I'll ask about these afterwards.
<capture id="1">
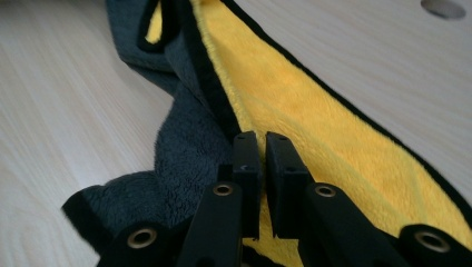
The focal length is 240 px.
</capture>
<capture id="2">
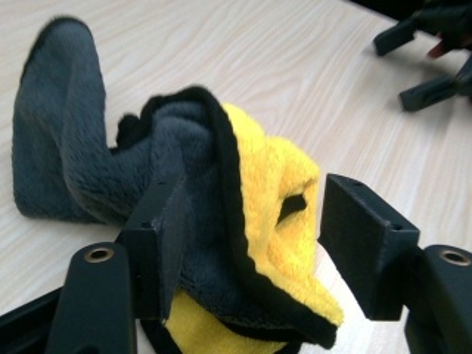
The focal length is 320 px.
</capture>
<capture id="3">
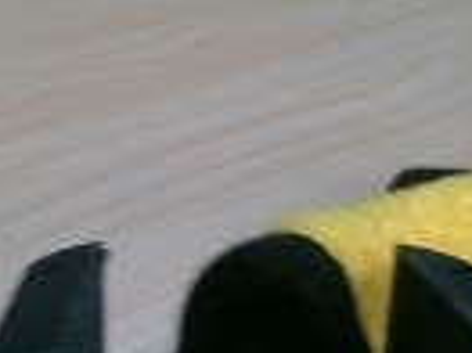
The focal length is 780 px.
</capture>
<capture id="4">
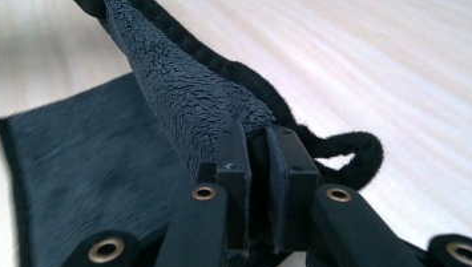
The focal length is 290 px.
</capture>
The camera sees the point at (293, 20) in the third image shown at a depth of 14.8 inches.
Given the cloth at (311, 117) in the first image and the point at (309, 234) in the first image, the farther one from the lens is the cloth at (311, 117) in the first image.
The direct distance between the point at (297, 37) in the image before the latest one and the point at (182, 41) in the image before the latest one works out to 2.2 inches.
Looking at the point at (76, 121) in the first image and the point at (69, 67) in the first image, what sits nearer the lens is the point at (76, 121) in the first image.
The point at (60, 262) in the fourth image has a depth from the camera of 6.4 inches.
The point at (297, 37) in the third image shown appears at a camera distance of 14.4 inches.
